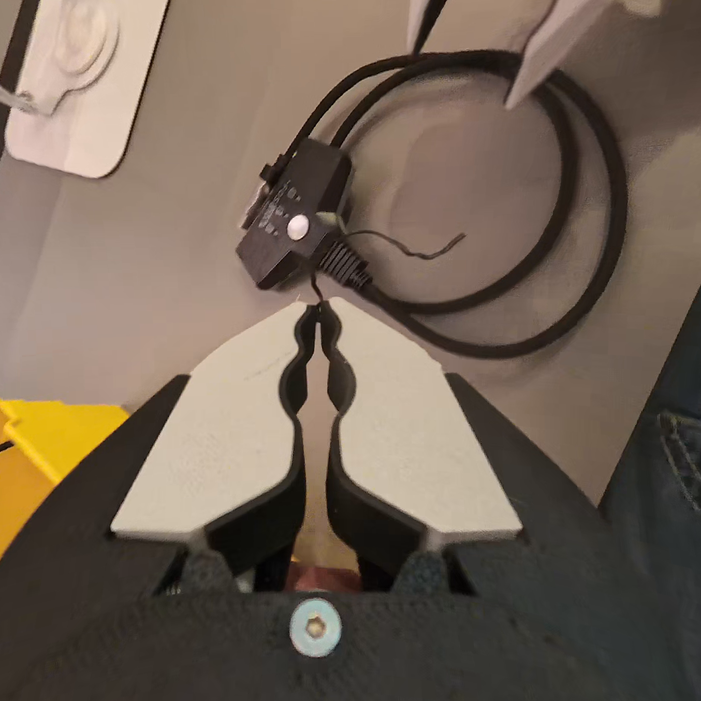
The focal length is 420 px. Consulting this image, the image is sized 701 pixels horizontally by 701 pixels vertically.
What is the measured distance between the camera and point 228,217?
0.302 m

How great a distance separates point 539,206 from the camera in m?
0.237

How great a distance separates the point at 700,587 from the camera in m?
0.211

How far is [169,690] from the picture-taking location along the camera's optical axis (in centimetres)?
4.4

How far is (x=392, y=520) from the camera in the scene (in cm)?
6.6

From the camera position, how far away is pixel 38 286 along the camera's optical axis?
1.202 ft

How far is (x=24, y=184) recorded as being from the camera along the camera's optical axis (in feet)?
1.241

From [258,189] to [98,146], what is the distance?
0.621 ft

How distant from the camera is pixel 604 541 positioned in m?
0.066

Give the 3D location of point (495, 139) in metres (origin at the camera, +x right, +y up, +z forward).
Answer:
(0.082, 0.123, 0.245)

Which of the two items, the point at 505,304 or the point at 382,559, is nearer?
the point at 382,559

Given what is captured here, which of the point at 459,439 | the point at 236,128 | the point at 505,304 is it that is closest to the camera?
the point at 459,439

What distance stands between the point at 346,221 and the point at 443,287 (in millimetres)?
77

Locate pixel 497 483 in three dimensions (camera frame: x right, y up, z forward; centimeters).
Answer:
(2.4, -2.2, 7.3)

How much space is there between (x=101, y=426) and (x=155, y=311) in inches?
3.74

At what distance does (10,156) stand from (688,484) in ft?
1.951

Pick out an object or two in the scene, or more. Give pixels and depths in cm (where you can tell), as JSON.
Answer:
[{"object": "HDMI switch", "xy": [295, 212], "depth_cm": 25.5}, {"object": "thin twist tie", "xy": [314, 282]}]

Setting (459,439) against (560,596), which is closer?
(560,596)
